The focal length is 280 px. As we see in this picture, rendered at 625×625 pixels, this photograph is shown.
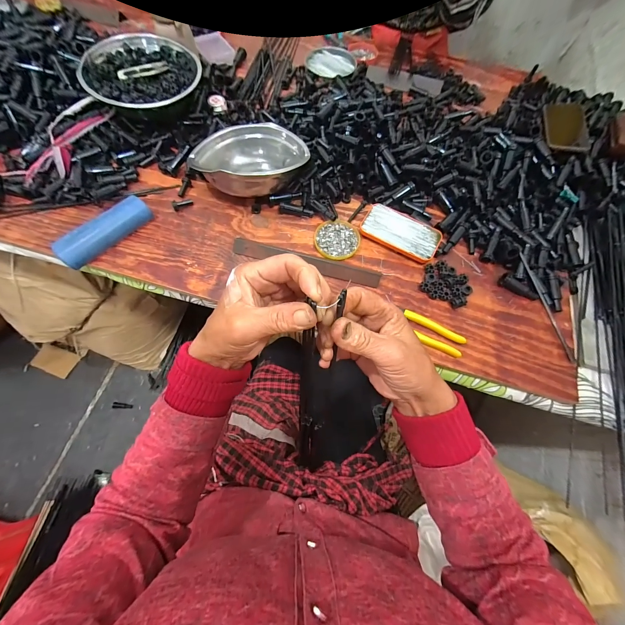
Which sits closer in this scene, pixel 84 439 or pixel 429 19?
pixel 429 19

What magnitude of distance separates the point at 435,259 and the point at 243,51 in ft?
2.471

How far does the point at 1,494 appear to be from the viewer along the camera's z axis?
973 mm

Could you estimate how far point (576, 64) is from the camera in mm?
1038

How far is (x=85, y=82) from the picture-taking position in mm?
533

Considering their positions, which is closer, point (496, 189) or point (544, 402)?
point (544, 402)

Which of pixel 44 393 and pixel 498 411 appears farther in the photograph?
pixel 44 393

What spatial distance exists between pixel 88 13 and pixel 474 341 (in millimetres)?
1339

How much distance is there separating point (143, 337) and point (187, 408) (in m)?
0.959

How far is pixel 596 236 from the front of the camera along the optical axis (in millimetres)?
553

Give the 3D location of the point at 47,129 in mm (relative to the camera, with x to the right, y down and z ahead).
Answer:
(-531, -366, 554)

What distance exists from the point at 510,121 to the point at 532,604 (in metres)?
0.833

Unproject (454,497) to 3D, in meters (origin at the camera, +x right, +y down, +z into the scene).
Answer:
(0.140, 0.183, 0.273)

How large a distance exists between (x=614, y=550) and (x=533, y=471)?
0.230 m

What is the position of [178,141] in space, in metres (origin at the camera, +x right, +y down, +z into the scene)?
(-0.285, -0.363, 0.587)

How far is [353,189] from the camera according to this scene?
0.576 m

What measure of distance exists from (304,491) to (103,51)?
93.2 centimetres

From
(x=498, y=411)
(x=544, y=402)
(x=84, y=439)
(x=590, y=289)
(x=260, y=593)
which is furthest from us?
(x=84, y=439)

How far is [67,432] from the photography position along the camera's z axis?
3.467 feet

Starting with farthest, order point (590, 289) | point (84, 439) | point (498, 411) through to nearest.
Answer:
point (84, 439)
point (498, 411)
point (590, 289)

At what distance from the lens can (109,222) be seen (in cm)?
48.7

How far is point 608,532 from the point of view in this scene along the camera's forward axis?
0.536 meters

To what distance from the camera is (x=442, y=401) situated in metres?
0.255
